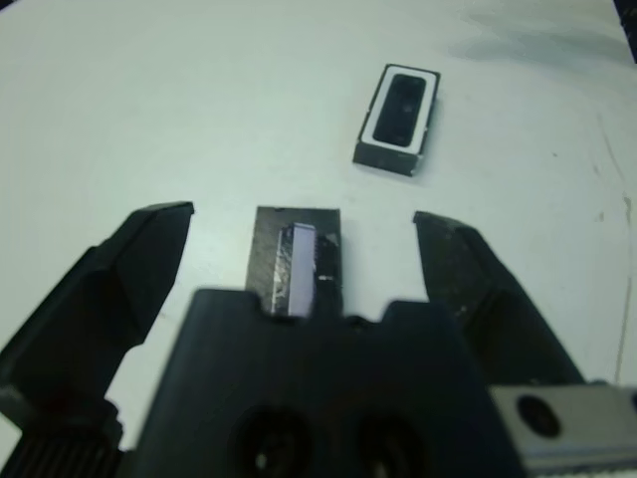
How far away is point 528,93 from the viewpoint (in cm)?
29.7

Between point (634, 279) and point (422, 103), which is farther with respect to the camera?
point (422, 103)

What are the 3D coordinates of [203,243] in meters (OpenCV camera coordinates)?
(-0.075, 0.002, 0.219)

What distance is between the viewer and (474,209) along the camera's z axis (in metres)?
0.23

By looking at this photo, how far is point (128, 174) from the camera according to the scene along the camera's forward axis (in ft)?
0.83

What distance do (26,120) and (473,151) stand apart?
17.13 inches

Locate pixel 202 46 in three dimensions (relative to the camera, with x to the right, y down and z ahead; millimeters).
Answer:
(-122, -234, 351)

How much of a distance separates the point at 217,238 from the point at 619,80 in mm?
462

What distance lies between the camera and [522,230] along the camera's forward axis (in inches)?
8.59

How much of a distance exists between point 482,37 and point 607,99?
0.15 m

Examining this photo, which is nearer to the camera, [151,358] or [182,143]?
[151,358]

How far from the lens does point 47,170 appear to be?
0.840 feet

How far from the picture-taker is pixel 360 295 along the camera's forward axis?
19.7 cm

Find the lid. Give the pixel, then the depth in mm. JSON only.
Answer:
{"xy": [298, 260], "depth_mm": 181}

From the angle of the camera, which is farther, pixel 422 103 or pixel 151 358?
pixel 422 103

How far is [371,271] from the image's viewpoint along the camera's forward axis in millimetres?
205

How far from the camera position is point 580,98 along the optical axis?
29.3 cm
